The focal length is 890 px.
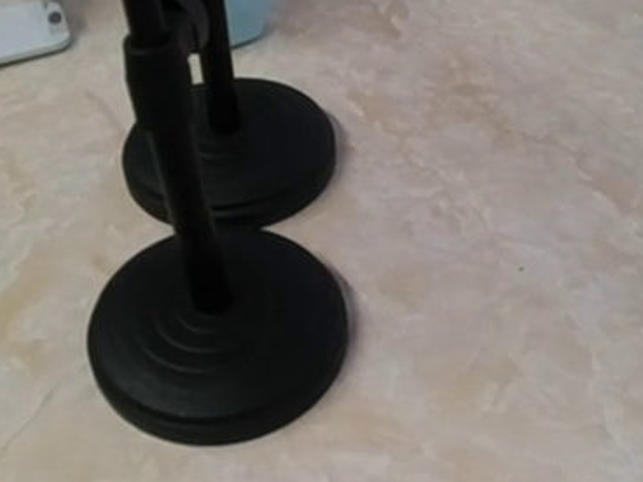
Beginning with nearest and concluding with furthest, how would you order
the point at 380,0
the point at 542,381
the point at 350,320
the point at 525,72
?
1. the point at 542,381
2. the point at 350,320
3. the point at 525,72
4. the point at 380,0

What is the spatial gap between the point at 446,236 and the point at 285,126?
10.5cm

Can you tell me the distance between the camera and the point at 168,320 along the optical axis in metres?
0.371

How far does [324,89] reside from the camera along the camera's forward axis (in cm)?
51.8

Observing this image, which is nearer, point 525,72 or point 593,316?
point 593,316

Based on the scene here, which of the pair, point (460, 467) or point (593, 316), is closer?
point (460, 467)

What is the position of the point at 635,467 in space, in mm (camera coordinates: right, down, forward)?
(124, 89, 335)

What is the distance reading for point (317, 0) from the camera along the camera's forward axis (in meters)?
0.590

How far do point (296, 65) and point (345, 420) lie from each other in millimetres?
254

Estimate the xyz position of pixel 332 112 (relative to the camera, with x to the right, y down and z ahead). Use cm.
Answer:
(0.6, -7.2, 50.1)

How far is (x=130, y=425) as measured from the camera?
0.359 metres

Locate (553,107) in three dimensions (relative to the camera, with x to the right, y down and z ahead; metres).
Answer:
(0.132, -0.077, 0.499)

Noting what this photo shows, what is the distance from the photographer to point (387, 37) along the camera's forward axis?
21.84 inches

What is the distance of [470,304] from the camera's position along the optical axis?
398 millimetres

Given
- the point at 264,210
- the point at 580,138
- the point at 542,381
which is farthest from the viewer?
the point at 580,138

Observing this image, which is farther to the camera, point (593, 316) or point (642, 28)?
point (642, 28)

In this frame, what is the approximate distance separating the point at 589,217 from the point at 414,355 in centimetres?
12.5

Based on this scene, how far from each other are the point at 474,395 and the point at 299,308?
0.082 metres

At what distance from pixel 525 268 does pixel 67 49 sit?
1.085 feet

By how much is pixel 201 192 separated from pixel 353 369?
102mm

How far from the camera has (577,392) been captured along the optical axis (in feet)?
1.187

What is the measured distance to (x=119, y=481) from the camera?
0.341 meters

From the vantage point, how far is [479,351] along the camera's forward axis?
379 millimetres
